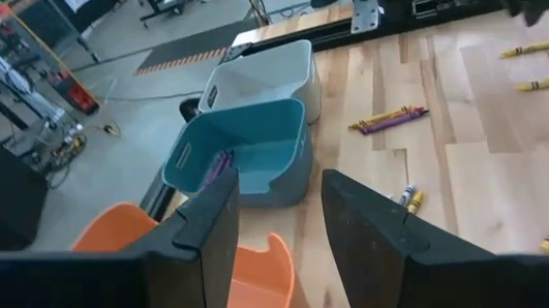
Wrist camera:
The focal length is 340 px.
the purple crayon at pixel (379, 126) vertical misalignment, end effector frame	Down 0.107m
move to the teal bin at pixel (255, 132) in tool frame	Left 0.004m / down 0.139m / forward 0.403m
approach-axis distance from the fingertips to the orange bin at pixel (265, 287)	0.191m
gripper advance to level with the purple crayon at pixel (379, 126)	0.344m
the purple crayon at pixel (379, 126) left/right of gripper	Right
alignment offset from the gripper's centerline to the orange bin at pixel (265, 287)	Right 0.005m / down 0.242m
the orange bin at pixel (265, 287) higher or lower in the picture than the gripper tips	Lower
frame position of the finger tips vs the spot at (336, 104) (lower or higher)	Lower
